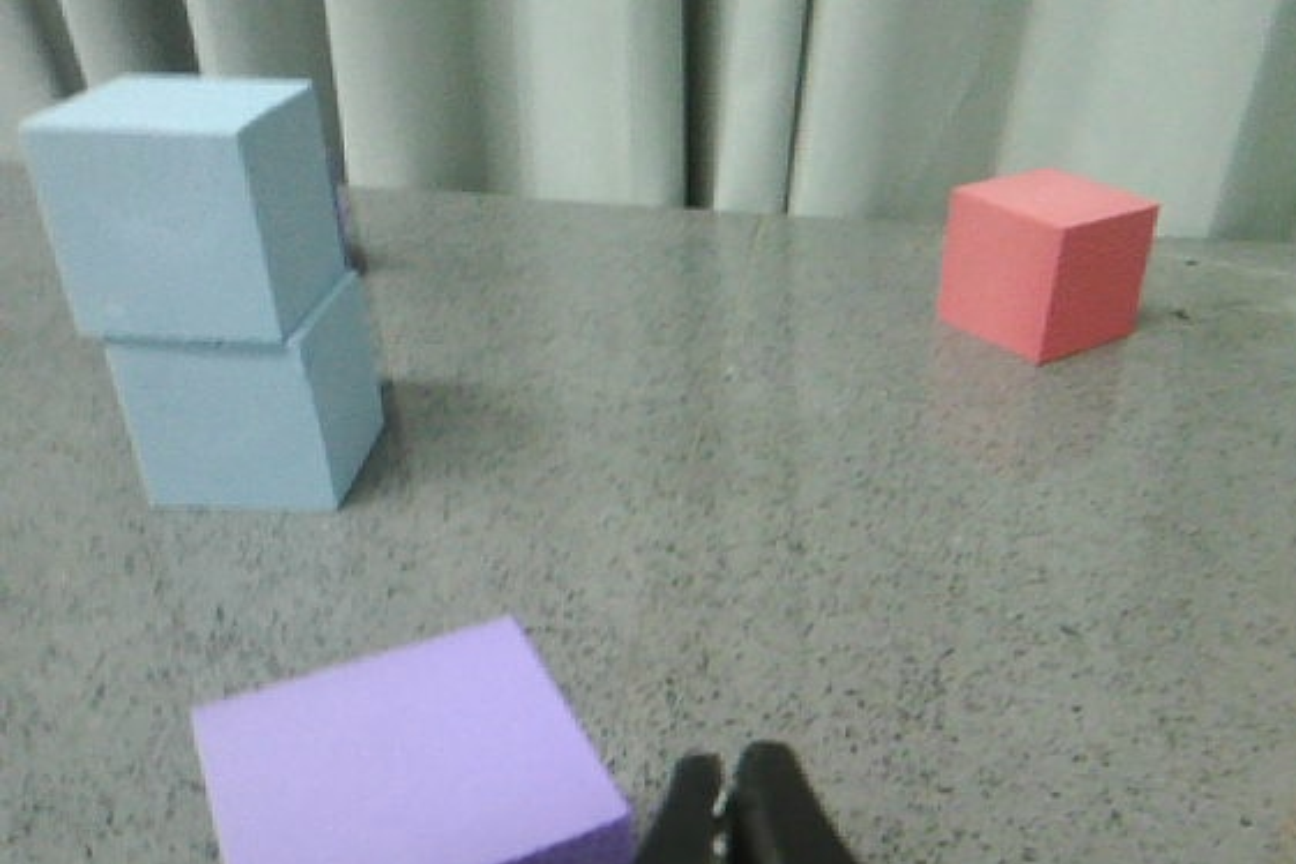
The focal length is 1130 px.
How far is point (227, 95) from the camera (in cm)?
33.6
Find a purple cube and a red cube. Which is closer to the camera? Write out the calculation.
Purple cube: at (423, 823), depth ≈ 18.7 cm
Red cube: at (1045, 246), depth ≈ 45.5 cm
Comparison: 18.7 < 45.5
Closer to the camera: purple cube
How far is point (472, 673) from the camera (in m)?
0.218
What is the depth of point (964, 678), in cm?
31.2
